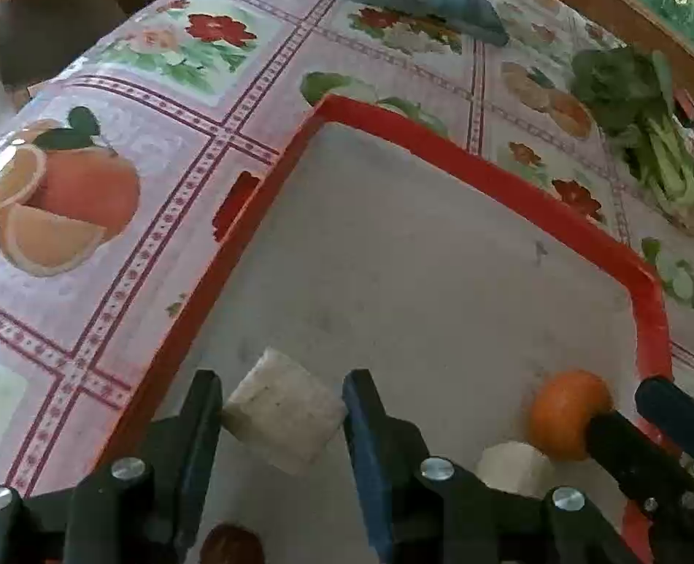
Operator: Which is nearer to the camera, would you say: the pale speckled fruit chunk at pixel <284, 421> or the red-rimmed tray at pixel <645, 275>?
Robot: pale speckled fruit chunk
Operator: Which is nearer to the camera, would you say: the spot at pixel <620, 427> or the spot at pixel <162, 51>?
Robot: spot at pixel <620, 427>
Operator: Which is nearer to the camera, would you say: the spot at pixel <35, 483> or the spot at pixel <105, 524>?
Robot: spot at pixel <105, 524>
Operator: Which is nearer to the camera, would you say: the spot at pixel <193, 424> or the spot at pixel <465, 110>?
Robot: spot at pixel <193, 424>
